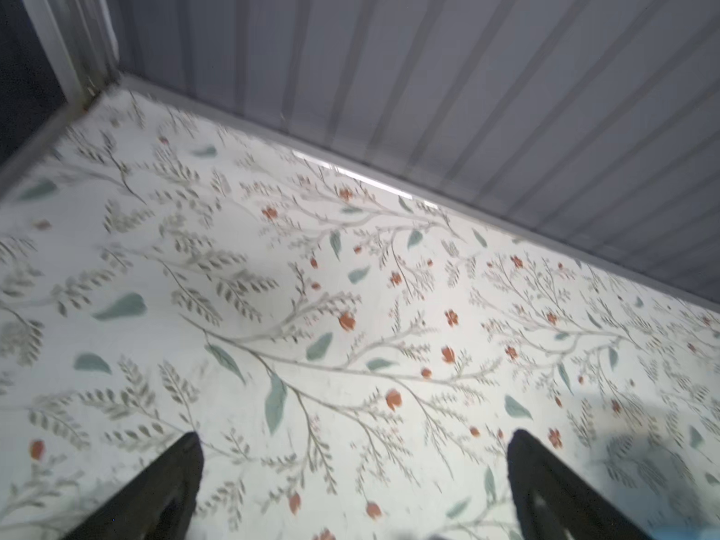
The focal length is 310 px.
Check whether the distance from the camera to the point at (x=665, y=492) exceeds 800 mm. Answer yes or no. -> no
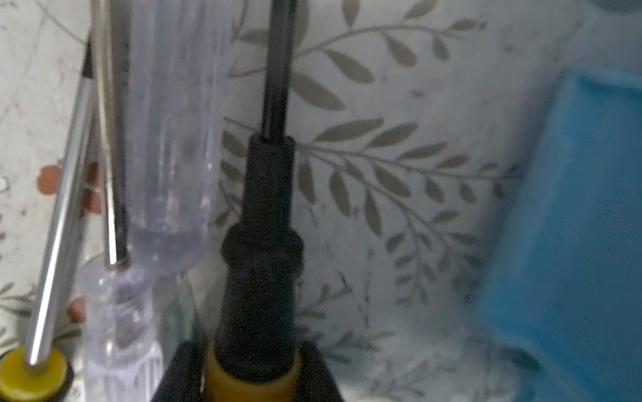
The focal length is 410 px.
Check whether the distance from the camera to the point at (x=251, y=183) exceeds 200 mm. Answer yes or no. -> no
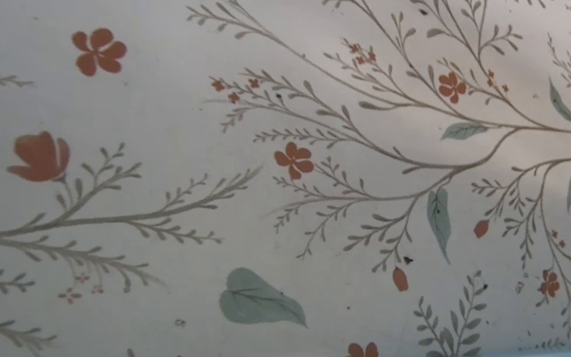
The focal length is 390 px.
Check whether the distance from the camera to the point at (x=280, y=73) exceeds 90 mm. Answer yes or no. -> yes
